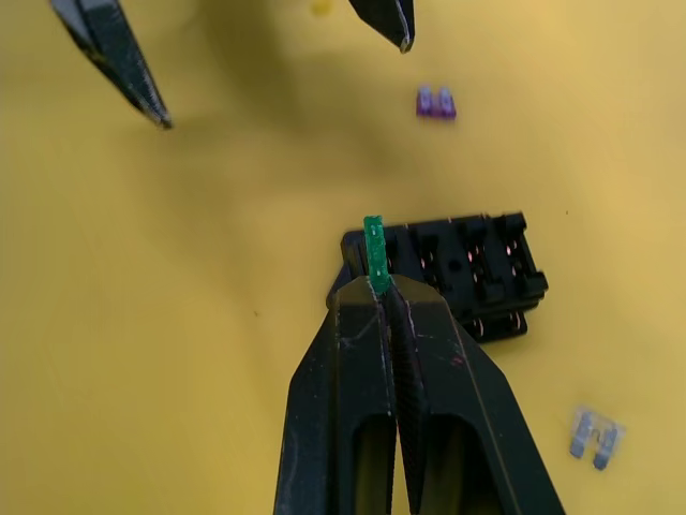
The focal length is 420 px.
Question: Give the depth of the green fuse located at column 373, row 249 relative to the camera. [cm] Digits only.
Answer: 10.1

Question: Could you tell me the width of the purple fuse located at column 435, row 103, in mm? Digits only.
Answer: 18

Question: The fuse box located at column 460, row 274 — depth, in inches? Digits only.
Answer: 5.6

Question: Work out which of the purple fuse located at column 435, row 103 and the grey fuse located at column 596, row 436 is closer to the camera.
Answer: grey fuse

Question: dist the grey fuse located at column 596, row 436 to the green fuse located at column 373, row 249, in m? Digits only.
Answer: 0.124

